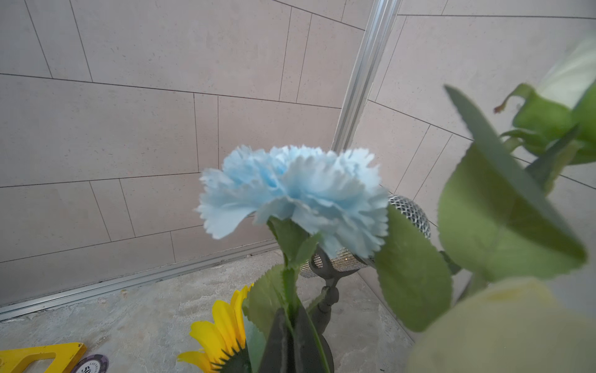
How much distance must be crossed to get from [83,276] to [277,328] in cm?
51.9

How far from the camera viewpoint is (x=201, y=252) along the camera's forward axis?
50.0 cm

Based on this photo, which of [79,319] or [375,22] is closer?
[79,319]

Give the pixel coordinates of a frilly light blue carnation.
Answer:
(290, 194)

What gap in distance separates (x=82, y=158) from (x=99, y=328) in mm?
244

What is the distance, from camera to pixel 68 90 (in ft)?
0.882

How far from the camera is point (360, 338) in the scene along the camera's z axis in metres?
0.375

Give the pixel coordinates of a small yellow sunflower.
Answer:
(220,342)

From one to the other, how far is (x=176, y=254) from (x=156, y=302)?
11.9 centimetres

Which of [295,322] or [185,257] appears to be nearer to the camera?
[295,322]

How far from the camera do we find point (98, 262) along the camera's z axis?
15.86 inches

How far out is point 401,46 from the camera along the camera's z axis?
0.369 meters

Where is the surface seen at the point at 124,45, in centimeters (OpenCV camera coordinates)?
(-21.4, -18.1, 27.1)

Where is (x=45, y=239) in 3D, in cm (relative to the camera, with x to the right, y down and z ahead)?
(-40.3, 6.7, 34.3)

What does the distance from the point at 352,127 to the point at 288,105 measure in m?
0.161

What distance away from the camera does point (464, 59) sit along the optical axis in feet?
0.973

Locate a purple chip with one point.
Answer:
(91,364)

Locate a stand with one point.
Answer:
[324, 311]

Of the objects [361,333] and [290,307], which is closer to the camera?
[290,307]

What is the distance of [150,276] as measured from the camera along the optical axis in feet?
1.365

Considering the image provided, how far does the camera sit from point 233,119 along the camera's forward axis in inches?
14.89
